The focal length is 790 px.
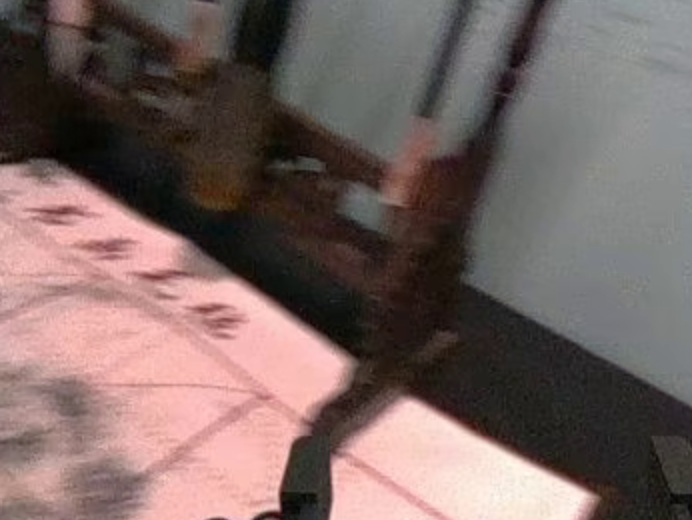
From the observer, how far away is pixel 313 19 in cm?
47.3

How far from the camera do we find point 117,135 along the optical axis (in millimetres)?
506

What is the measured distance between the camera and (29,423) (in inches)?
12.20

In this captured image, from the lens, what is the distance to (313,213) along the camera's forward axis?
35.7cm

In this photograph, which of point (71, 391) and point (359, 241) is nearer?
point (71, 391)

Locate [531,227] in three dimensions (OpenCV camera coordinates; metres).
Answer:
(0.105, -0.019, 0.438)

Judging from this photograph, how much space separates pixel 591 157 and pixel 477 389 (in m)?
0.137

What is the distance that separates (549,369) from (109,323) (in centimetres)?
22.0

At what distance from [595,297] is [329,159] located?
0.182 metres

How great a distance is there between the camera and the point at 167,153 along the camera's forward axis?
15.73 inches

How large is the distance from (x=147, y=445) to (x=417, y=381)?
12.3 cm

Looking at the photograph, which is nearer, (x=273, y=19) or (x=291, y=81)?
(x=273, y=19)

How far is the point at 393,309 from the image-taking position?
0.315 meters

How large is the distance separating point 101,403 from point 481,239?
227 mm

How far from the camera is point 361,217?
0.456 m

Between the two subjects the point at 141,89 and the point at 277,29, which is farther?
the point at 141,89

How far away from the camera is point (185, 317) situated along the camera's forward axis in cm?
38.0

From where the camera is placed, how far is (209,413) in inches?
13.17

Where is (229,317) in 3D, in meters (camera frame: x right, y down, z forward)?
(-0.054, 0.027, 0.387)

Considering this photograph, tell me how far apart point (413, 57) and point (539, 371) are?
190 millimetres

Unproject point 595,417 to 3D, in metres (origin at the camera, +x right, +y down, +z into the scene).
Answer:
(0.126, 0.080, 0.390)

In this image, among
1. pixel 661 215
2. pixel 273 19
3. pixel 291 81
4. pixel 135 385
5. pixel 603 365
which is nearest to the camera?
pixel 273 19

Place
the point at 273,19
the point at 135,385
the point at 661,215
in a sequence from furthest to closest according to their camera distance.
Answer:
the point at 661,215, the point at 135,385, the point at 273,19
